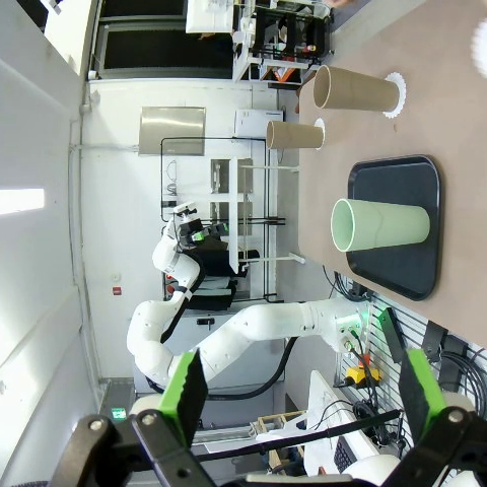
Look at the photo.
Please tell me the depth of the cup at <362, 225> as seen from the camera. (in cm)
55.2 centimetres
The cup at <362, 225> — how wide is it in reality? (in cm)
7.2 centimetres
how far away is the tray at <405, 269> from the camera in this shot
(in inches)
26.8 inches
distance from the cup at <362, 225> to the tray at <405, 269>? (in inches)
7.5 inches
